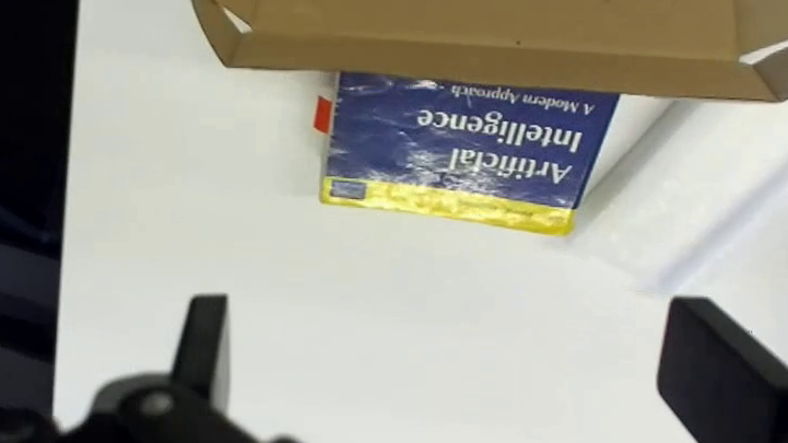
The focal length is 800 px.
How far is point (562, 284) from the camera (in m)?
0.653
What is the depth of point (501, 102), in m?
0.524
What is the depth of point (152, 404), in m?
0.113
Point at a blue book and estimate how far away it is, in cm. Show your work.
Pixel: (458, 151)
Endpoints: (331, 128), (593, 165)
Span in the image = sqrt((593 - 331)^2 + (165 - 128)^2) = 265 px
Physical span ≈ 18.0 cm
Distance from the camera = focal length * physical span / span in the image = 800 * 18.0 / 265 = 54.3 cm
